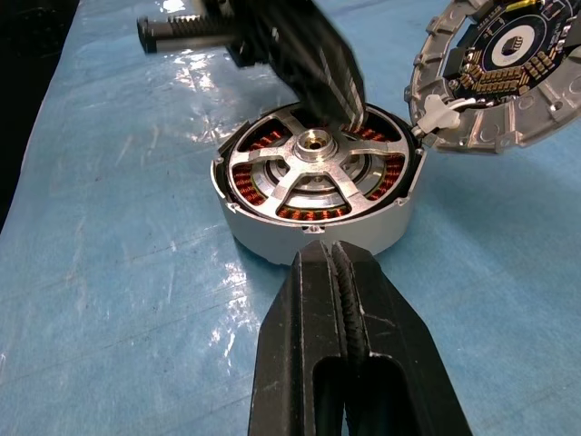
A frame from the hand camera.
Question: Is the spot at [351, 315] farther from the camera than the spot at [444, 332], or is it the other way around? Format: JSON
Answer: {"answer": "spot at [444, 332]"}

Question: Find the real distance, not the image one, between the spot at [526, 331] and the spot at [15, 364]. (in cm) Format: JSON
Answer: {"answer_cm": 21.0}

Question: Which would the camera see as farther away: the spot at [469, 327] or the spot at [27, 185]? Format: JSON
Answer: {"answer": "spot at [27, 185]"}

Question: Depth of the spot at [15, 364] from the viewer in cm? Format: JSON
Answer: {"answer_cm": 15.0}

